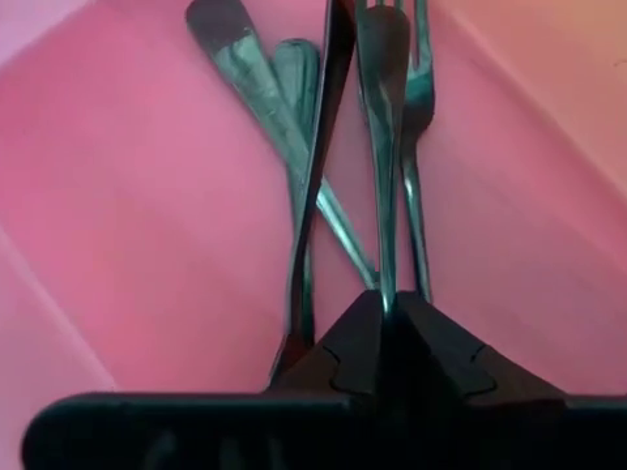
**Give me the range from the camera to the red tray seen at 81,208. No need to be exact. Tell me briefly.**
Depth: 14 cm.

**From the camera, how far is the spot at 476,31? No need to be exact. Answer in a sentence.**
The depth is 14 cm.

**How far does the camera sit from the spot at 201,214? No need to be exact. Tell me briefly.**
Estimated at 14 cm.

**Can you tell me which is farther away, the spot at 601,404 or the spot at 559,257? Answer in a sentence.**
The spot at 559,257 lies farther out.

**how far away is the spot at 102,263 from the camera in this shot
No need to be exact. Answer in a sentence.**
It's about 14 cm away.

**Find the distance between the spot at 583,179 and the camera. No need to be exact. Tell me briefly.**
Close to 13 cm.

